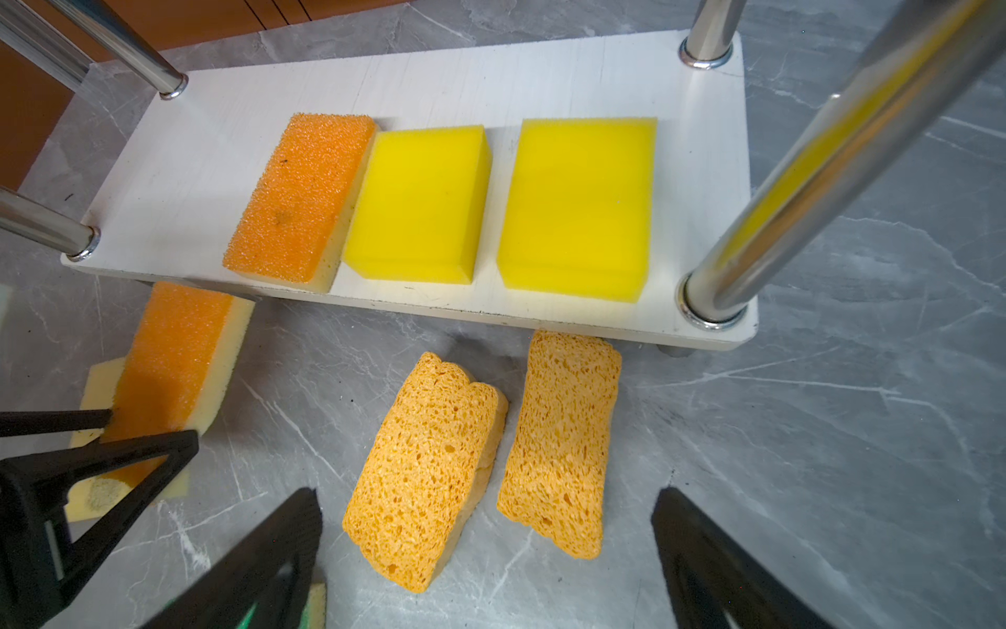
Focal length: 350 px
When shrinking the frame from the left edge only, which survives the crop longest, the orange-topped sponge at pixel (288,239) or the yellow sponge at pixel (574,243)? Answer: The yellow sponge.
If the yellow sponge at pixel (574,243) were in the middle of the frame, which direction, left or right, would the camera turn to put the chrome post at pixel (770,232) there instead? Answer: Right.
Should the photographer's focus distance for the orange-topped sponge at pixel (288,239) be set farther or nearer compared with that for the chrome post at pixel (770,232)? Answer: Farther.
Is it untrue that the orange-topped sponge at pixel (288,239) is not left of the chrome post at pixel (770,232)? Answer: Yes.
